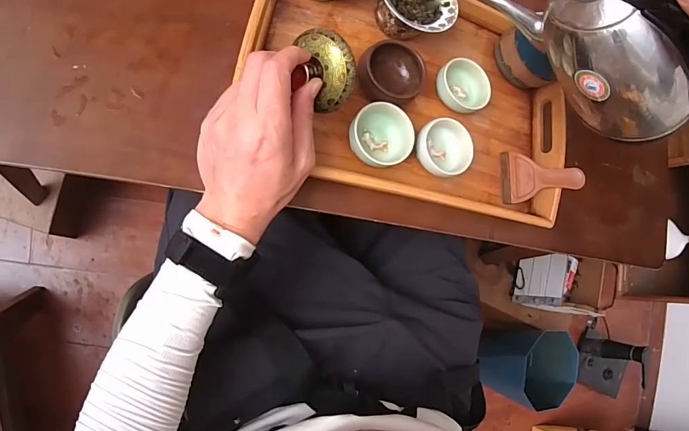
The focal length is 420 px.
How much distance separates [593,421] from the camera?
131.8cm

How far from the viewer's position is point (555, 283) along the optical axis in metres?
0.859

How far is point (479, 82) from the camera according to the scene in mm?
419

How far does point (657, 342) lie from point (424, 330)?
1.730 m

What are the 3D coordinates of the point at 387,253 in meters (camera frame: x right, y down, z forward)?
(0.058, 0.051, 0.563)

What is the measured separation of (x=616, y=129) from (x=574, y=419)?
1.443 metres

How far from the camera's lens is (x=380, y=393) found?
0.451 metres

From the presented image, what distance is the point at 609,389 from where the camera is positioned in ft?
4.424

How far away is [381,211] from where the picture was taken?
0.406 meters

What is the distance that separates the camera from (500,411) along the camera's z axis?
1.163m

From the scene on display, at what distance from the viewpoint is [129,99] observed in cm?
32.6

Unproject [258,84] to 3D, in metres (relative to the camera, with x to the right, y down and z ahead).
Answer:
(-0.058, -0.088, 0.269)

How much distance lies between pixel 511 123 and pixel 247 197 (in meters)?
0.324

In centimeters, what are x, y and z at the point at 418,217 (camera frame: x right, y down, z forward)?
(7.4, 0.2, 41.8)

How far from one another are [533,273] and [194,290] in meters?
0.872

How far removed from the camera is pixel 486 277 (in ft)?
3.221
